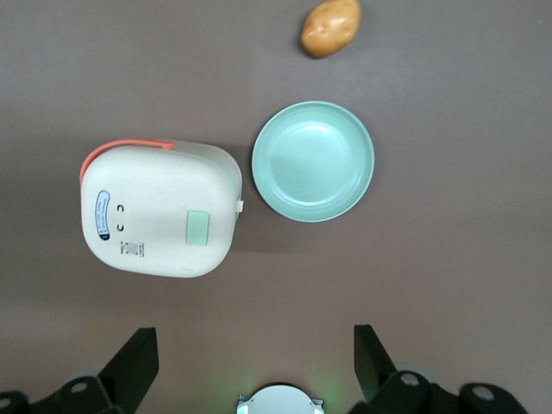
check: width of the plate < 100 millimeters?
[A] Yes
[B] No
[B]
open gripper how much for the button?
[A] 27 millimeters
[B] 50 millimeters
[A]
Depth to the potato, please.
[A] 458 millimeters
[B] 997 millimeters
[C] 210 millimeters
[A]
